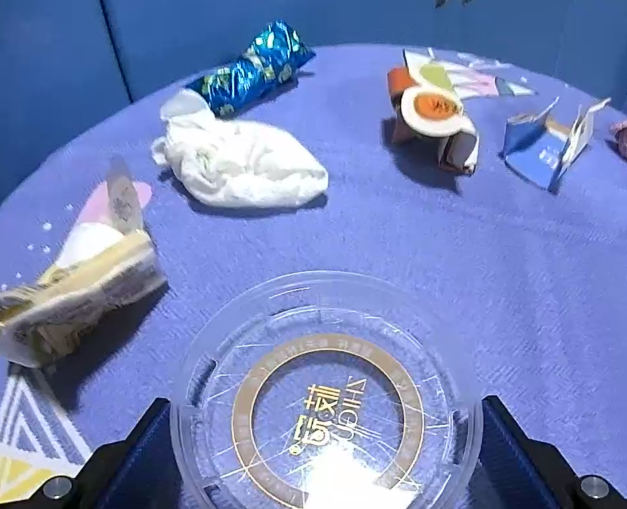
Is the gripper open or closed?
The gripper's jaws are apart, with the clear round plastic item between them.
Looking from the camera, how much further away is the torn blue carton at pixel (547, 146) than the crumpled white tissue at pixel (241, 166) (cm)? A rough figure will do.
4cm farther.
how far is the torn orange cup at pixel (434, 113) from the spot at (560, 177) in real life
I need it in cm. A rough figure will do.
9cm
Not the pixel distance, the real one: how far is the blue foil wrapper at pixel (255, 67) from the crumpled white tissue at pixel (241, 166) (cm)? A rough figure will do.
Estimated: 9cm.
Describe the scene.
A clear round plastic lid or container with a gold-brown ring and gold lettering is at the gripper, above a table covered in blue-purple cloth. Around it lie a crumpled white tissue, a shiny blue foil wrapper and several crumpled or folded pieces of printed packaging. A blue surface is visible behind the table.
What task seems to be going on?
The gripper seems to be clearing litter from the table, starting with a clear plastic lid or container.
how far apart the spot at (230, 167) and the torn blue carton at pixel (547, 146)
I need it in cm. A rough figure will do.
Looks like 18cm.
